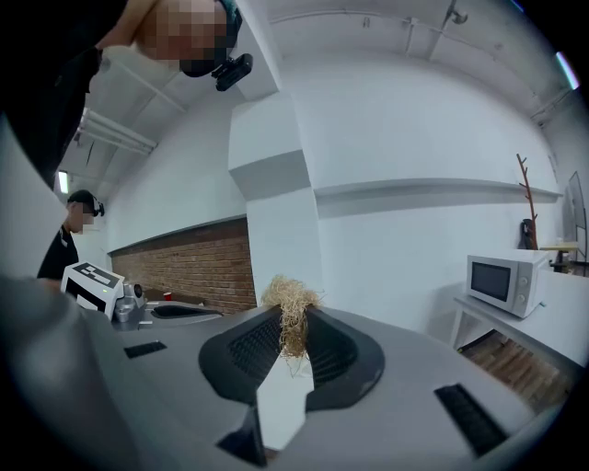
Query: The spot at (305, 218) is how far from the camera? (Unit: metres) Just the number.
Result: 0.727
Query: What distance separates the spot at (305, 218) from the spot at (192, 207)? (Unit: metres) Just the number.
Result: 0.940
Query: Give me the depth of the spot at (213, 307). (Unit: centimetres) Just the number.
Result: 106.7
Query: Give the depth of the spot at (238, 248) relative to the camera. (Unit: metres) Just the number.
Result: 1.025
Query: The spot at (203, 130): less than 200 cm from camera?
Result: yes
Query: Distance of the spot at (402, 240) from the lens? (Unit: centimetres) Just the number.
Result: 78.5
